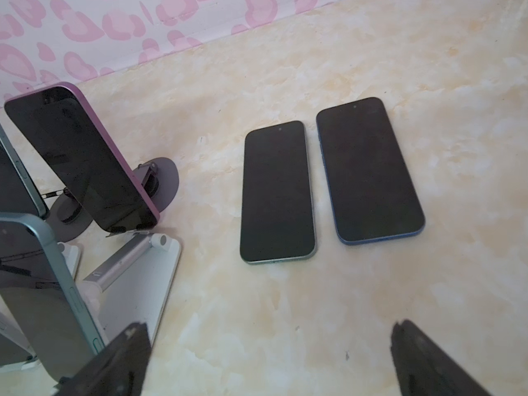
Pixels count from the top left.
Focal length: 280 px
Of the purple phone seen at column 52, row 114 or the blue-edged phone seen at column 378, row 212, which would a right-moving sweep hit last? Answer: the blue-edged phone
To close the gap between the blue-edged phone seen at column 378, row 212 and the purple phone seen at column 52, row 114 by moving only the blue-edged phone seen at column 378, row 212, which way should the arm slide it in the image, left or right? Answer: left
Does the teal phone seen at column 13, row 241 come before or after the image centre in a right-to-left scan? Answer: after
If this photo were printed on thin paper, held up to a light and viewed from the back, on which side would the teal phone seen at column 13, row 241 be: right or left? Answer: right
